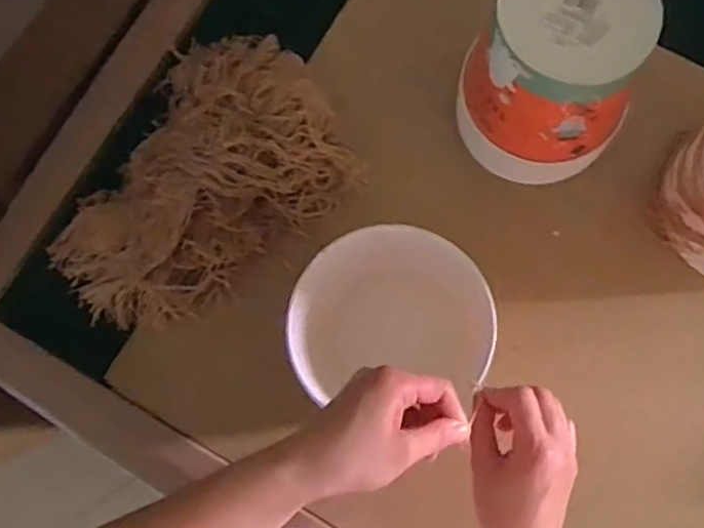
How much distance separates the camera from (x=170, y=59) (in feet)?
2.383

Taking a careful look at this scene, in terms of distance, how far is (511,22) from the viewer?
0.508m

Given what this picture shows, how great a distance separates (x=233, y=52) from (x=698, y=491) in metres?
0.632

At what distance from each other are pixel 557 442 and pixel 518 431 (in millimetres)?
27

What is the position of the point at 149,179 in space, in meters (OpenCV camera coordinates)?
(-0.194, -0.081, 0.653)

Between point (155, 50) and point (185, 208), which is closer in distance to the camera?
point (185, 208)

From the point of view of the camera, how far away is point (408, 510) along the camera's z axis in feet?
2.151

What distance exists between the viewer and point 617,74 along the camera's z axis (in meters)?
0.492

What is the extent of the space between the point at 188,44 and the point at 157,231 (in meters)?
0.218

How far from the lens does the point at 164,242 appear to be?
65.5 centimetres

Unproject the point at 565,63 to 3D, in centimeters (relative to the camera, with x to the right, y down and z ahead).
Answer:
(16.7, -15.7, 50.4)

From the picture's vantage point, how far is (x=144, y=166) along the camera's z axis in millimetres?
655

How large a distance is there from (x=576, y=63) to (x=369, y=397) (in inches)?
12.06

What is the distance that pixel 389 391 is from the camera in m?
0.399

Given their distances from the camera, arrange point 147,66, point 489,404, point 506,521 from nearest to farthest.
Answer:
point 506,521
point 489,404
point 147,66

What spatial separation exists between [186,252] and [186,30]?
255mm

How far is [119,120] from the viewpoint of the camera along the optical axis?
72.1 cm

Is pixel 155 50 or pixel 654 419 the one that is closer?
pixel 654 419

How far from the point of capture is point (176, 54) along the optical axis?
0.726 m

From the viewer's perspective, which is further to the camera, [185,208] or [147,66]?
[147,66]

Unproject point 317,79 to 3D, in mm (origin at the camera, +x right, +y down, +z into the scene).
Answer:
(-36, -199, 716)

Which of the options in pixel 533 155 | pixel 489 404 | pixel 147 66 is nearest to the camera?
pixel 489 404

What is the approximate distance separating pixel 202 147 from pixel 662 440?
0.527 meters
